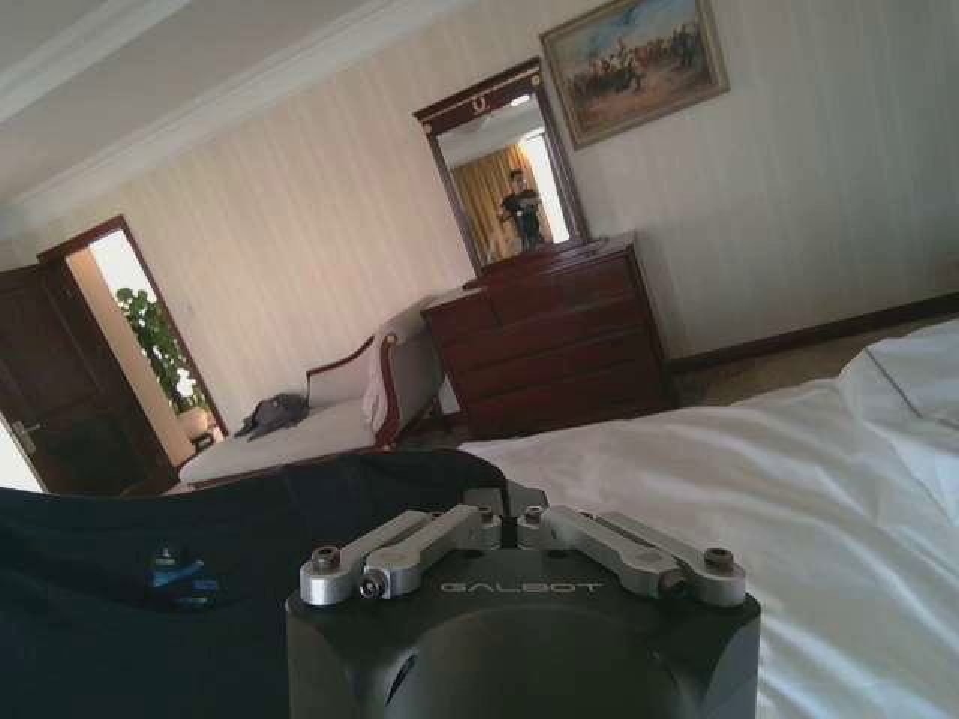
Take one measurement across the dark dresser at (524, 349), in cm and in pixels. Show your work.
Real size ≈ 112.8 cm
Edges: (445, 368), (653, 319)
Size in pixels = √((653 − 445)² + (368 − 319)²) = 214 px
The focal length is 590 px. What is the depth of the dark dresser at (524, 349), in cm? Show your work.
Depth = focal length × real size ÷ size in pixels = 590 × 112.8 ÷ 214 = 311.0 cm
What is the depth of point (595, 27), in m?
2.922
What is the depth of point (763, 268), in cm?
310.1
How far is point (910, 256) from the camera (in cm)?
289.6
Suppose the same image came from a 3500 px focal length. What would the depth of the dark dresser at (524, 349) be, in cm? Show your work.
Depth = focal length × real size ÷ size in pixels = 3500 × 112.8 ÷ 214 = 1844.9 cm
